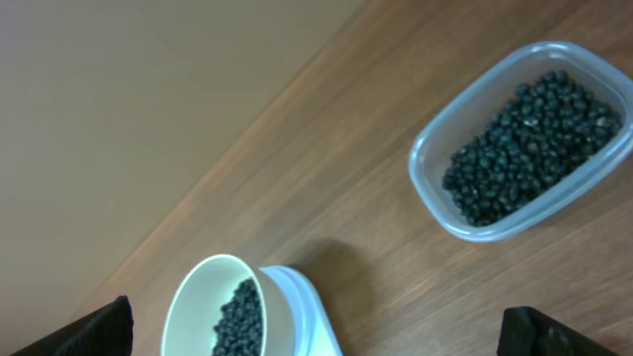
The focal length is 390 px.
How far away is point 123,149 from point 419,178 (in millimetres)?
466

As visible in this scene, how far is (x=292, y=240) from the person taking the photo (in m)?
0.503

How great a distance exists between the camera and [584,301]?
0.950 ft

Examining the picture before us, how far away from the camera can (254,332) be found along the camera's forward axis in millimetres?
414

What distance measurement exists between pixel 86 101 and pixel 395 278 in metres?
0.455

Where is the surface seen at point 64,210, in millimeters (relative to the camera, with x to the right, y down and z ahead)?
(-412, 54, 642)

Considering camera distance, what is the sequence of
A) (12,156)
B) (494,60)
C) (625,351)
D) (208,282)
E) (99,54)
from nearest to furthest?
(625,351) < (494,60) < (208,282) < (99,54) < (12,156)

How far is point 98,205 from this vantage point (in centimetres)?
66.1

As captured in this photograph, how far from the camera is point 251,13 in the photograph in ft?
1.688

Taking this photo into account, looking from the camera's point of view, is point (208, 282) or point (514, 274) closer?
point (514, 274)

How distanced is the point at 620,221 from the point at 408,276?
18.1 centimetres

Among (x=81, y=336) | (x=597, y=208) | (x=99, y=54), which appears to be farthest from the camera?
(x=99, y=54)

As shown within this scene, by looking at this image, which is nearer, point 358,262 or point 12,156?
point 358,262

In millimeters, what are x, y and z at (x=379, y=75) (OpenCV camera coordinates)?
(81, -130, 497)

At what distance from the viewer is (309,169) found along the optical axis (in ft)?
1.722

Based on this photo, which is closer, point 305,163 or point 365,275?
point 365,275

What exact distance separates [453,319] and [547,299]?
0.260 ft

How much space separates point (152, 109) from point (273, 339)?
38.0 centimetres

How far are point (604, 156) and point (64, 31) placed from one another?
1.779ft

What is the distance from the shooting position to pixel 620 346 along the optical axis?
268 millimetres

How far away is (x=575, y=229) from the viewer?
1.010 feet

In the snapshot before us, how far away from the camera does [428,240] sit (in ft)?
1.265

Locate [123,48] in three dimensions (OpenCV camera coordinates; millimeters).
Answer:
(-241, -162, 491)
